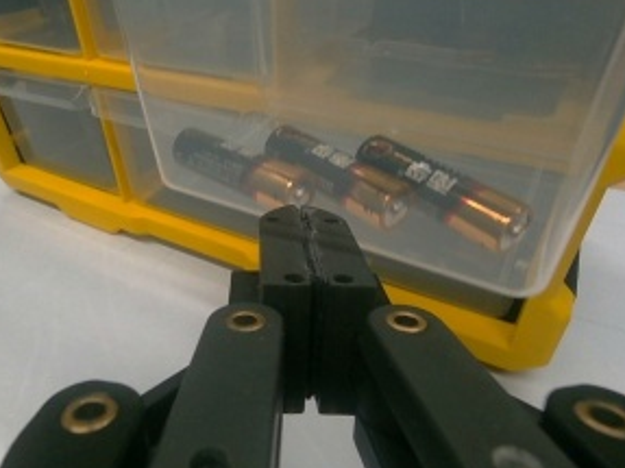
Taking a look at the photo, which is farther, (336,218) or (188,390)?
(336,218)

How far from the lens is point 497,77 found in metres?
0.157

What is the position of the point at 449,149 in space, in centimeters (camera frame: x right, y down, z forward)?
(4.9, -3.1, 17.8)

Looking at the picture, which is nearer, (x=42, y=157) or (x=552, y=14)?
(x=552, y=14)

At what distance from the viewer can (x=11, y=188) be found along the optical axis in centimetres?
36.8

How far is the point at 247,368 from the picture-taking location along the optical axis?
63 millimetres

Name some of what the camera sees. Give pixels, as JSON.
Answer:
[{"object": "clear drawer", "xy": [473, 62]}, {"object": "batteries", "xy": [345, 179]}]

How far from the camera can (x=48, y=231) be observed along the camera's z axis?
1.056ft

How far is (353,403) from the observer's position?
0.282 feet

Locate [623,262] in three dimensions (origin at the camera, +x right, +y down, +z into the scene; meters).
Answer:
(0.184, 0.017, 0.303)

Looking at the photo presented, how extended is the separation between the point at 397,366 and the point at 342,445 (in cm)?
15.8

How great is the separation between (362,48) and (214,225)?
149 mm

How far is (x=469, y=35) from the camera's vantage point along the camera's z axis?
0.153 meters

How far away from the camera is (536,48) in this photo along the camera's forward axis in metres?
0.148

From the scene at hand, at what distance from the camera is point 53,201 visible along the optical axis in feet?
1.088

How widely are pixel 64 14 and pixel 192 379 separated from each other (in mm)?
258

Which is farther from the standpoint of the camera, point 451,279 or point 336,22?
point 451,279

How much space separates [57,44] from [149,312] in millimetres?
163
